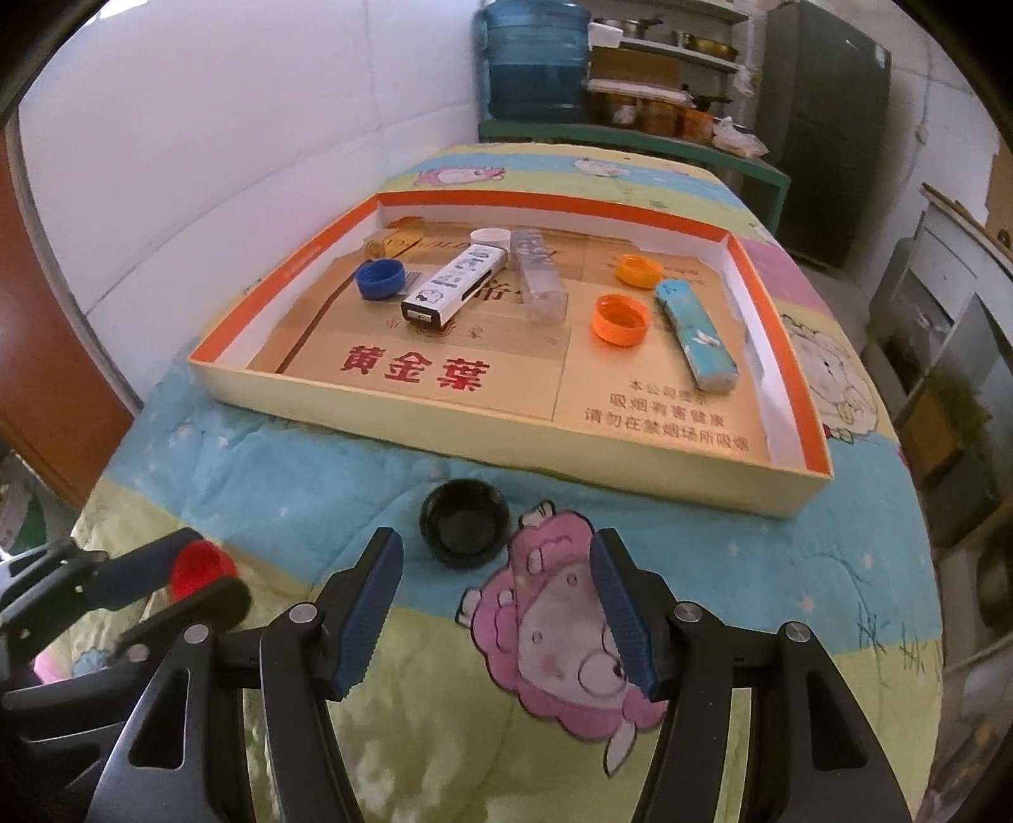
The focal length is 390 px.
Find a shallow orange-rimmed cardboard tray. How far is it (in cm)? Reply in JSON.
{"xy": [506, 436], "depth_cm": 13.3}
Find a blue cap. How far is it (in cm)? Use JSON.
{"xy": [379, 278], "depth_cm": 21.8}
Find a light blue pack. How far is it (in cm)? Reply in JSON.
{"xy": [696, 335], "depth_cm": 17.9}
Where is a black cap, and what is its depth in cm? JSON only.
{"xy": [463, 521], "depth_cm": 12.9}
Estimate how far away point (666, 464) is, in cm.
12.3
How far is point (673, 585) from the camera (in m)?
0.12
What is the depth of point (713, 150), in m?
0.67
